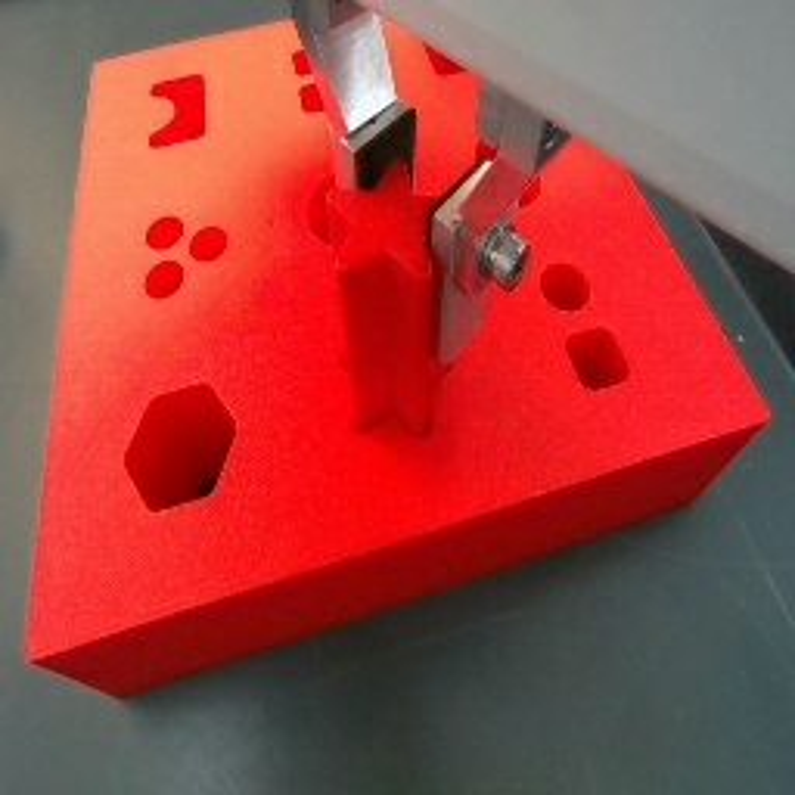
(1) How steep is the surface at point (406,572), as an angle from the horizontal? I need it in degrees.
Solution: 89°.
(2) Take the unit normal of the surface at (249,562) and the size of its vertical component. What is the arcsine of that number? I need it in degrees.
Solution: 89°.
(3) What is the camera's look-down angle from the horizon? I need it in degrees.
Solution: 58°.
